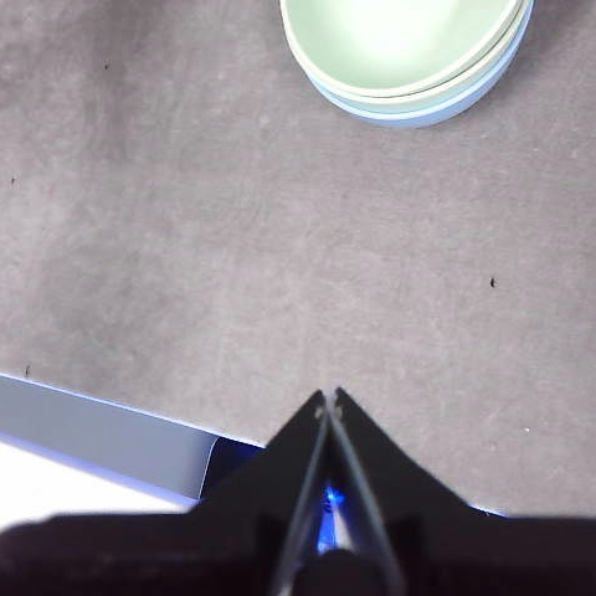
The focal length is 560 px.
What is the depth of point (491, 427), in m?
0.32
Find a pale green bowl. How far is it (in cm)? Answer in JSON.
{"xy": [368, 49], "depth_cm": 37.0}
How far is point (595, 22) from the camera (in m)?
0.34
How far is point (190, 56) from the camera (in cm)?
42.5
